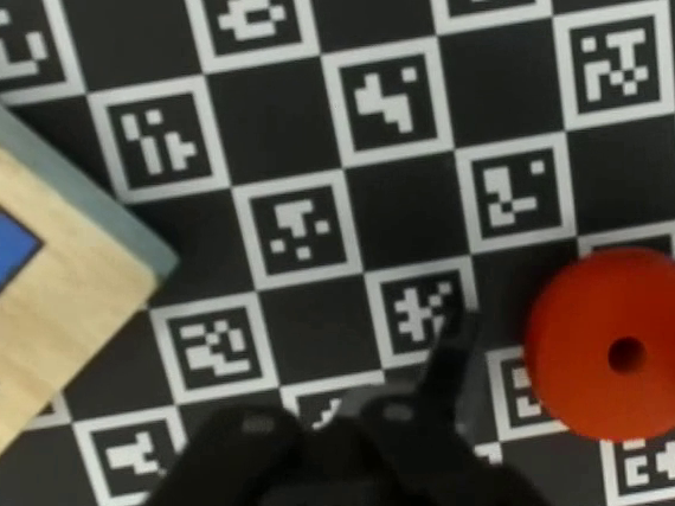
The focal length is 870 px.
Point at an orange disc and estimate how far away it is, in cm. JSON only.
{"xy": [623, 324], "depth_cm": 14.8}
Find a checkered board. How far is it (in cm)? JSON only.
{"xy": [434, 49], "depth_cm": 14.8}
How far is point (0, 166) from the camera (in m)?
0.135
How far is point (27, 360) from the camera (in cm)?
14.6
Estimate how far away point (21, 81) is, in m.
0.145
